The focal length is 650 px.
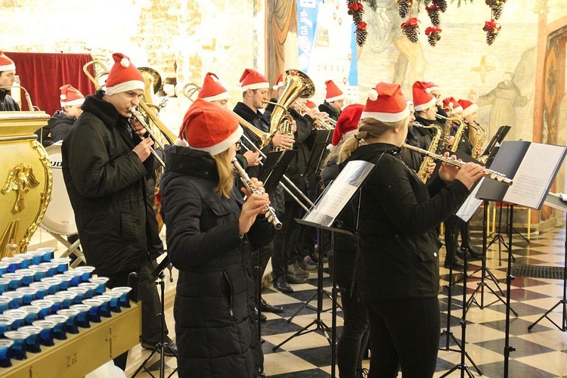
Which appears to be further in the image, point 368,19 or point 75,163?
point 368,19

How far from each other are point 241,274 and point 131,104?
156 centimetres

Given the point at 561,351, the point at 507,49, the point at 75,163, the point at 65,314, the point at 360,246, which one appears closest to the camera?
the point at 65,314

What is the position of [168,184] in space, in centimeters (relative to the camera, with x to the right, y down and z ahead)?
(-48, -2, 270)

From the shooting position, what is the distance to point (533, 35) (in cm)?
1143

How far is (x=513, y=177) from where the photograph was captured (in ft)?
12.7

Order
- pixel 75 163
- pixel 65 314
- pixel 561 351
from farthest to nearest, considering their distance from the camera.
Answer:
pixel 561 351
pixel 75 163
pixel 65 314

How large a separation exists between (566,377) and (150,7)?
314 inches

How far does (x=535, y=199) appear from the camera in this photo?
3846mm

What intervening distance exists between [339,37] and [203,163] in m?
8.39

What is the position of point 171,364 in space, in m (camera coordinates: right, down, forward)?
(-0.78, 1.22, 4.55)

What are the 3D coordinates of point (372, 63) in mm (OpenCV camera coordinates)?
(1636, -2318, 11977)

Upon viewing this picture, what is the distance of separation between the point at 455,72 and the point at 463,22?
0.91 m

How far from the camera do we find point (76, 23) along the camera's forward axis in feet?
35.0

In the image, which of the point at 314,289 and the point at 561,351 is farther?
the point at 314,289

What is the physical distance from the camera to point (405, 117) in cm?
308

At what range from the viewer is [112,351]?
2.60 meters

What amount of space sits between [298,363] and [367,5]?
28.0ft

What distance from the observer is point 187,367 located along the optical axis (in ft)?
8.76

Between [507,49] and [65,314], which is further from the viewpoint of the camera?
[507,49]

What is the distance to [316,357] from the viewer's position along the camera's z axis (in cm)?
480

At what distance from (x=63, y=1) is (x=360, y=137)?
899cm

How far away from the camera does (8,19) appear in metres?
10.8
